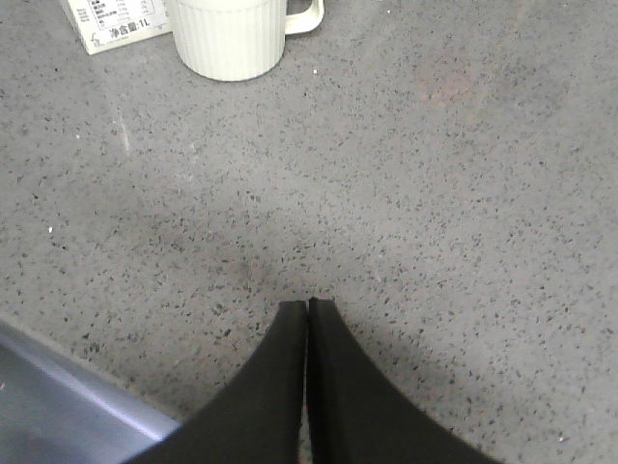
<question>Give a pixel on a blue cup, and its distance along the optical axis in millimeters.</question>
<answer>The camera can't see the blue cup from here.</answer>
<question>Where in the image can you see the cup?</question>
<answer>229,37</answer>
